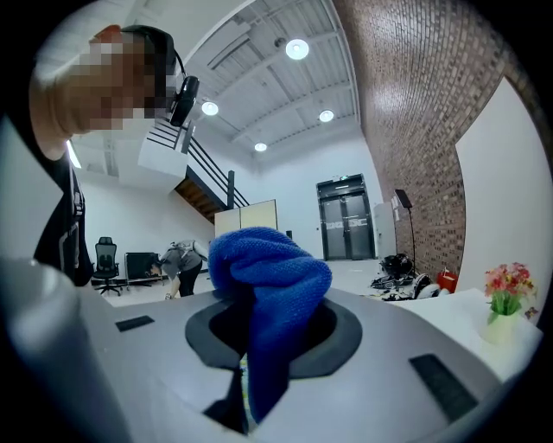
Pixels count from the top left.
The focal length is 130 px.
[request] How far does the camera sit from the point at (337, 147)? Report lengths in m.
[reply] 4.70
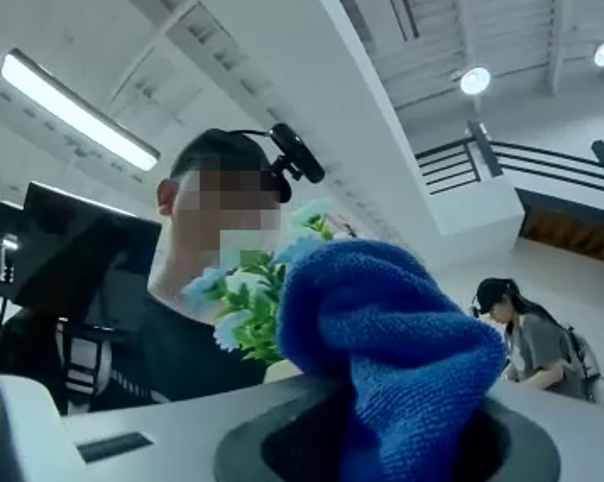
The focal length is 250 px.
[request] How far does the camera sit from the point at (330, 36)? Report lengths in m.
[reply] 1.04
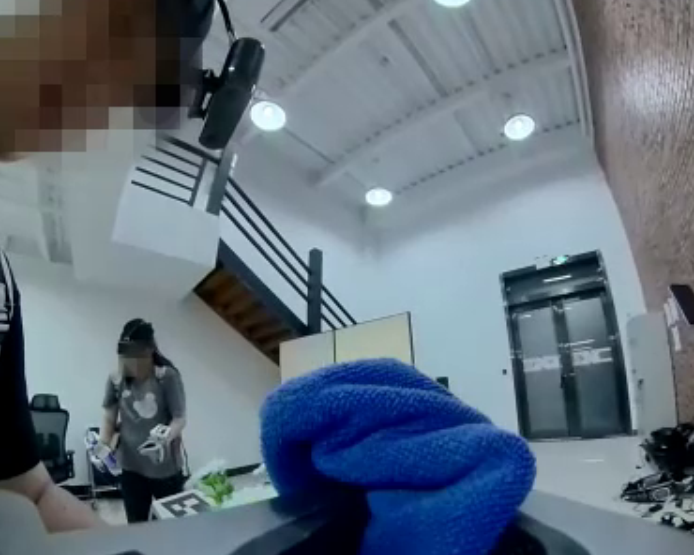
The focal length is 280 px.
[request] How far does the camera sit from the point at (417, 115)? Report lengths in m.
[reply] 4.94
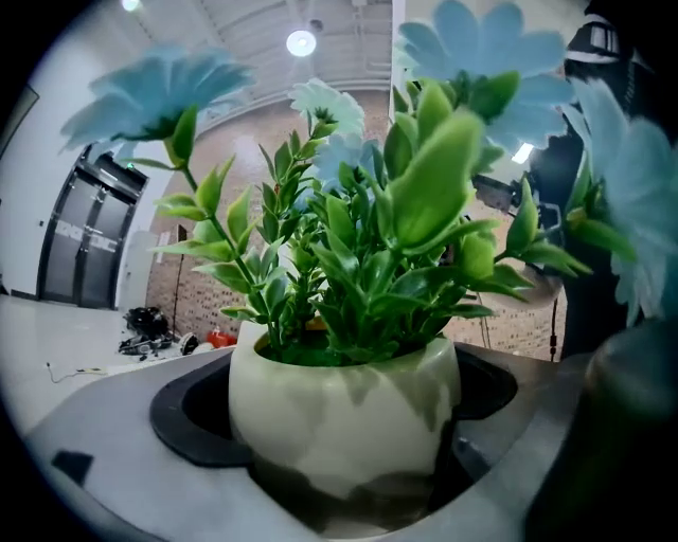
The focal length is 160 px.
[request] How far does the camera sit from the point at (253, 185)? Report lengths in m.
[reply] 2.03
